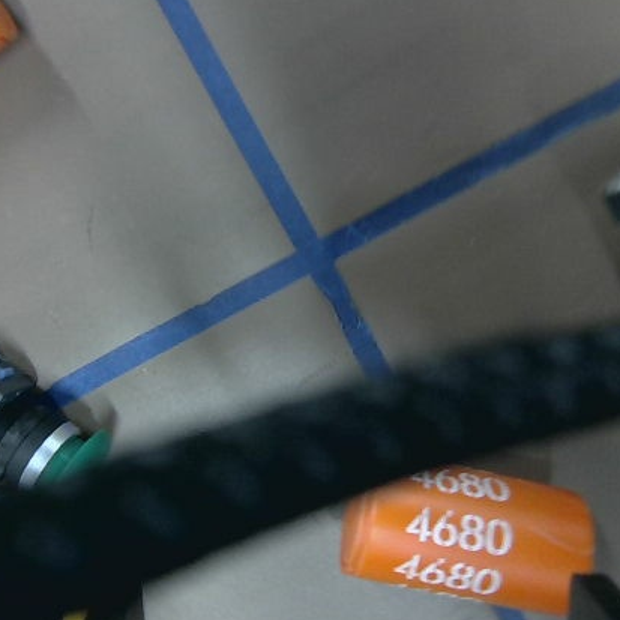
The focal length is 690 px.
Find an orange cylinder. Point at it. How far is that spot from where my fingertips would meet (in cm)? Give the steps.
Where the fingertips would meet: pixel (350, 592), depth ≈ 16.0 cm
Orange cylinder: pixel (461, 532), depth ≈ 23.2 cm
Ahead = object depth − fingertip depth = 23.2 − 16.0 = 7.2 cm
Right of the fingertips ≈ 4.2 cm
Down from the fingertips ≈ 0.6 cm
Total distance = √(ahead² + right² + down²) = √(7.2² + 4.2² + 0.6²) = 8.4 cm
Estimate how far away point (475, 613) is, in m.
0.276
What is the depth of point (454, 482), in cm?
24.3
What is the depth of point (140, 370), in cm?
26.4
